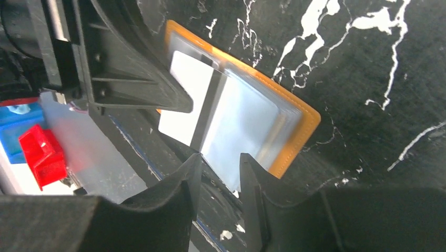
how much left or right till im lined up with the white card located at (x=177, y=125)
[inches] Close to 1.6 inches to the left.
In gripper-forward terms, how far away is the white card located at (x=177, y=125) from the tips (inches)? Something like 2.3 inches.
